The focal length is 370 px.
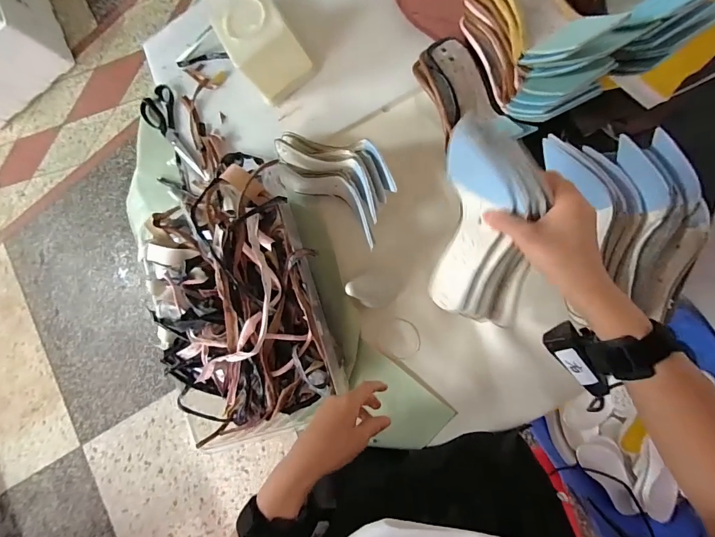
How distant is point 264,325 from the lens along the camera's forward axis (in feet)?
1.696

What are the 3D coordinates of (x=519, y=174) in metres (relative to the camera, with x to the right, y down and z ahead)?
(0.141, -0.082, 0.318)

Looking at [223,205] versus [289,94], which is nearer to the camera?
[223,205]

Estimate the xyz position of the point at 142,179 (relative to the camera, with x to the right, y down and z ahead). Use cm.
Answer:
(-43.4, -17.9, 73.8)

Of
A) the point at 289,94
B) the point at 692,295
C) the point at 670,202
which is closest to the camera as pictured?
the point at 670,202

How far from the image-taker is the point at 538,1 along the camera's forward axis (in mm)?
435

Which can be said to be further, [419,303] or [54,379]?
[54,379]

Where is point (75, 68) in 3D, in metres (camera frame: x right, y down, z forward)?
(-1.320, -0.932, 1.711)

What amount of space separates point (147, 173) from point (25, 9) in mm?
1577

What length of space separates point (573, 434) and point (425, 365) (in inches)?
30.32

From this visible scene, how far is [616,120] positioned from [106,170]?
1888mm

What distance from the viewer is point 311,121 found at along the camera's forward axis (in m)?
0.628

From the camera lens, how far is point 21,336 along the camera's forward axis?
164.7 cm

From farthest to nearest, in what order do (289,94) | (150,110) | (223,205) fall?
(150,110), (289,94), (223,205)

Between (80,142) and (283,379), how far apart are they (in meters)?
1.739

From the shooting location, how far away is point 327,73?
2.050 ft

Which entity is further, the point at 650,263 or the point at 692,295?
the point at 692,295

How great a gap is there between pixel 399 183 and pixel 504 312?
27.1cm

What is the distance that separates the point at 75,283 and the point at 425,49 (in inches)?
69.68

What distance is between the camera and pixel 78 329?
1580mm

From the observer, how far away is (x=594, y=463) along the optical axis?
100.3 centimetres

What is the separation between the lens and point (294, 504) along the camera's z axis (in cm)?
34.1

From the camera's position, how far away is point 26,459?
63.01 inches
